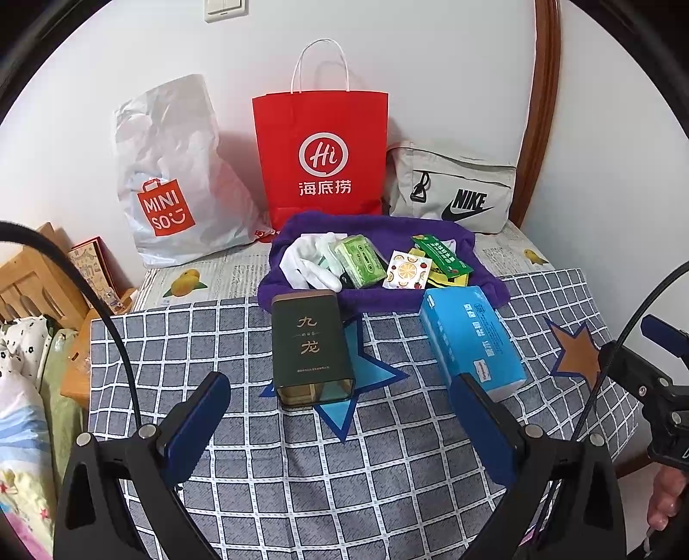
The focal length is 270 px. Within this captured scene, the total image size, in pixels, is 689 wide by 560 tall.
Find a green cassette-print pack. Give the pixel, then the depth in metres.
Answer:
(361, 261), 0.384 metres

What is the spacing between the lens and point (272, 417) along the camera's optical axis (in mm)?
268

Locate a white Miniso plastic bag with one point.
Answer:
[172, 181]

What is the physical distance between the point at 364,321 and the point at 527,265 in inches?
16.08

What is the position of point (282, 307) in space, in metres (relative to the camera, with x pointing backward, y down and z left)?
(-0.303, 0.010, 0.067)

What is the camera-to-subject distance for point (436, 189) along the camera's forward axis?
47.7 cm

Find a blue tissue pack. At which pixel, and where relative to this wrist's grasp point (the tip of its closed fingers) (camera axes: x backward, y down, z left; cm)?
(469,340), offset (-14.8, 1.3, -14.9)

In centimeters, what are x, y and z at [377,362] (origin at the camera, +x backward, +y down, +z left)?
(-32.4, 8.0, -4.6)

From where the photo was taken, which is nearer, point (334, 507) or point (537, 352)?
point (334, 507)

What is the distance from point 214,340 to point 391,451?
26.5cm

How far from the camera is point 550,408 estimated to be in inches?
9.79

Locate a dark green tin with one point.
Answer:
[310, 349]

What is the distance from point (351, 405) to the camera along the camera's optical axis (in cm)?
28.8

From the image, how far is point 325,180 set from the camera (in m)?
0.453

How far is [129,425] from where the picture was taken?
0.231 metres

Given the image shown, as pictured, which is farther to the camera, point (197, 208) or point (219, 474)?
point (197, 208)

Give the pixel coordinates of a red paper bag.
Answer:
[321,155]

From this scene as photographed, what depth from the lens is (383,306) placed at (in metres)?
0.369

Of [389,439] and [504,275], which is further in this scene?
[504,275]

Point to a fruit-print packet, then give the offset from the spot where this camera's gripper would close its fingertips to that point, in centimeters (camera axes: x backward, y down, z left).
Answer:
[406, 269], offset (-26.8, -8.0, -10.3)

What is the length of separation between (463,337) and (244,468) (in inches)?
11.22

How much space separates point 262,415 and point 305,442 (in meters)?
0.058

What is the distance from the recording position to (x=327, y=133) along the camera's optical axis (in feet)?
1.269
